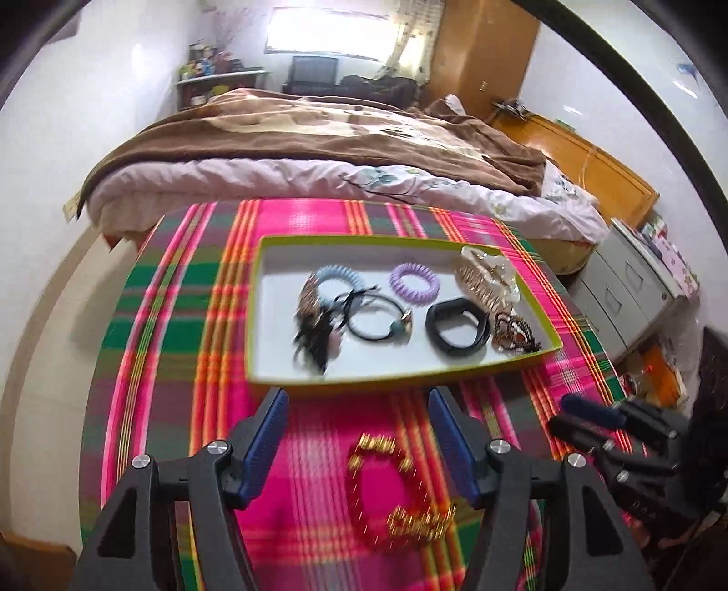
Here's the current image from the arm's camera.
the bed at (318,150) depth value: 62 cm.
Euclidean distance the bed at (318,150) to the green-rimmed white tray at (272,358): 63 cm.
closer to viewer the surface at (421,437) vs the surface at (479,289): The surface at (421,437).
depth order the surface at (128,253) vs the plaid cloth at (173,345) - farther: The surface at (128,253).
